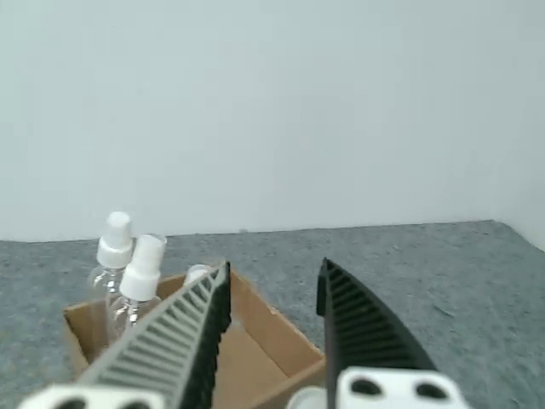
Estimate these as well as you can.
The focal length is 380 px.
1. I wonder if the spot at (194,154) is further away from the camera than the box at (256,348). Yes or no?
yes
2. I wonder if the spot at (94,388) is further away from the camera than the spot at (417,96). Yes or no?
no
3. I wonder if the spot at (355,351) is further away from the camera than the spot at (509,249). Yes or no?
no
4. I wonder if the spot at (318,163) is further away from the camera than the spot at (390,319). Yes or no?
yes
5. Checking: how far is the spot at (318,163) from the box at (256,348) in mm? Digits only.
307
